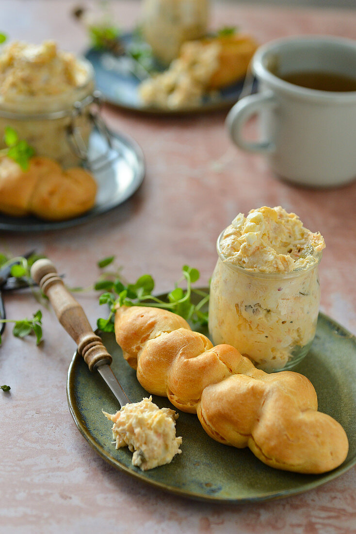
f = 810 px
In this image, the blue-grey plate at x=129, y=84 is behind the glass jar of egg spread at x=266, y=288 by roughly 39.1 cm.
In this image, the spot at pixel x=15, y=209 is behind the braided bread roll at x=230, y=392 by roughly 18.9 cm.
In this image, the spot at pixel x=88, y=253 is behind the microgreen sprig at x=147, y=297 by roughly 9.4 cm.
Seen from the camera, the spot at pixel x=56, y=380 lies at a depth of 52.2 cm.
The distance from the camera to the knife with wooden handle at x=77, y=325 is 52.1 cm.
